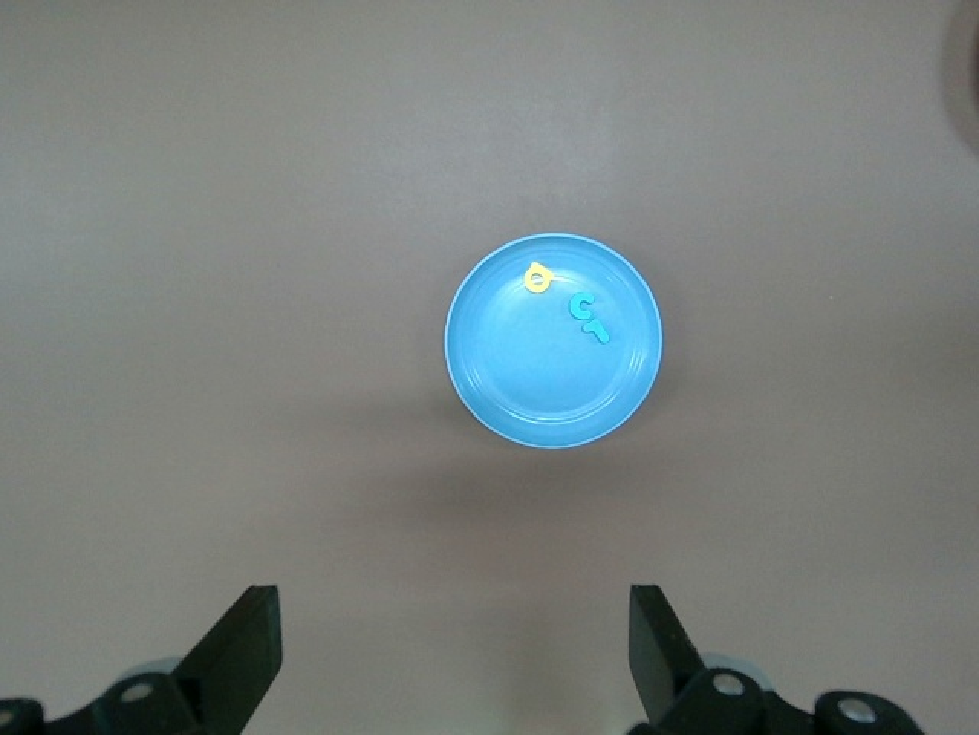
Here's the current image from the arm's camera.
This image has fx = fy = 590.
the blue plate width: 20 cm
